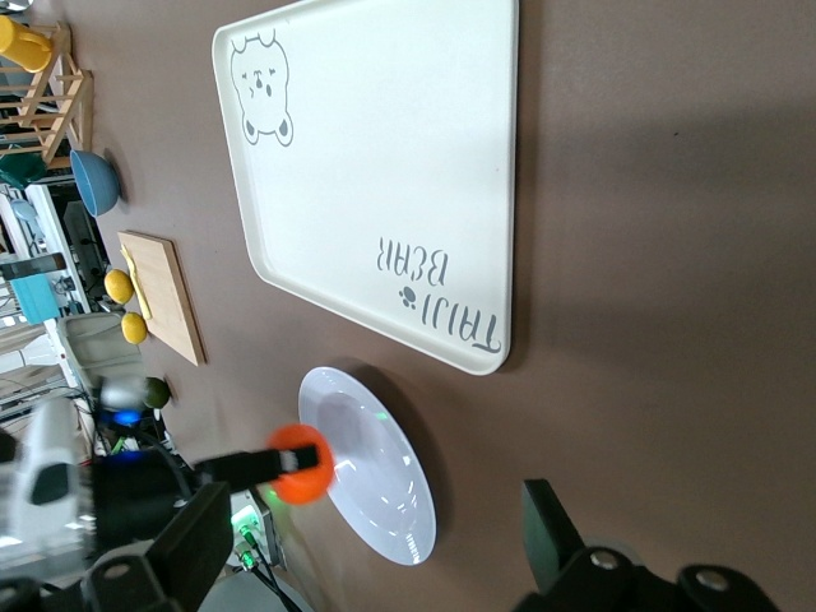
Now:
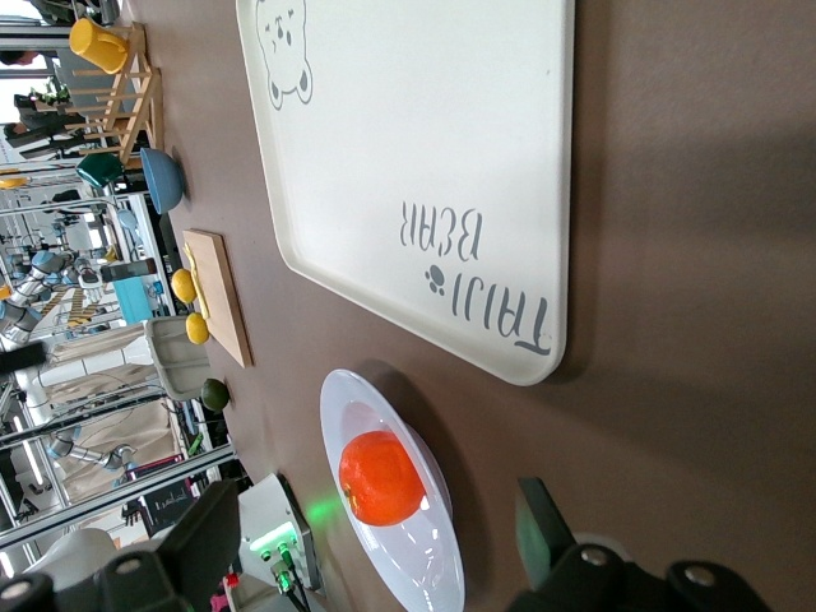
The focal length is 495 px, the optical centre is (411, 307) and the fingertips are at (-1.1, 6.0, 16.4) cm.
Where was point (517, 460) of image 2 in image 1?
[474, 428]
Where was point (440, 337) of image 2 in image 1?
[412, 340]
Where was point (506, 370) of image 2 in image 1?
[466, 364]
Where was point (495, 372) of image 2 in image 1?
[457, 366]
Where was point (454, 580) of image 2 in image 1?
[428, 524]
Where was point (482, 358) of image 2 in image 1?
[447, 356]
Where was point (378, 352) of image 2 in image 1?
[350, 351]
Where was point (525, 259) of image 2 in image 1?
[481, 287]
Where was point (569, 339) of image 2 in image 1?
[512, 341]
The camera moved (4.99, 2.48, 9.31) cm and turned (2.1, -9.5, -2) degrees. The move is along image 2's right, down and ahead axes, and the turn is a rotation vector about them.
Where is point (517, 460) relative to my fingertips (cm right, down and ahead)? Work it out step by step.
In image 1: (474, 428)
Lens distortion: small
With the camera's turn undone = (474, 428) rotated by (-2.1, 9.5, 2) degrees = (556, 456)
Disparity in x = 556 - 517 = 39 px
Pixels from centre = 556 - 411 = 145 px
Depth = (focal length * move right - pixels from centre * move ahead) / disparity = (495 * 4.99 - 145 * 9.31) / 39 = (2470.05 - 1349.95) / 39 = 1120.1 / 39 = 28.7 cm
Right of the camera = (x - centre x) * depth / focal length = (517 - 411) * 28.7 / 495 = 6.1 cm
Down from the camera = (y - centre y) * depth / focal length = (460 - 307) * 28.7 / 495 = 8.9 cm
From the fingertips = (right, down, depth) - fingertips = (6.1, 8.9, 28.7) - (-1.1, 6.0, 16.4) = (7.2, 2.9, 12.3) cm
Is that point where the fingertips would close? no
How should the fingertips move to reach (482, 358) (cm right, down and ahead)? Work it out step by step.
In image 1: (447, 356)
Lens distortion: small
With the camera's turn undone = (447, 356) rotated by (-2.1, 9.5, 2) degrees = (530, 379)
Disparity in x = 530 - 482 = 48 px
Pixels from centre = 530 - 411 = 119 px
Depth = (focal length * move right - pixels from centre * move ahead) / disparity = (495 * 4.99 - 119 * 9.31) / 48 = (2470.05 - 1107.89) / 48 = 1362.16 / 48 = 28.4 cm
Right of the camera = (x - centre x) * depth / focal length = (482 - 411) * 28.4 / 495 = 4.1 cm
Down from the camera = (y - centre y) * depth / focal length = (358 - 307) * 28.4 / 495 = 2.9 cm
From the fingertips = (right, down, depth) - fingertips = (4.1, 2.9, 28.4) - (-1.1, 6.0, 16.4) = (5.2, -3.1, 12.0) cm
Is that point where the fingertips would close? no
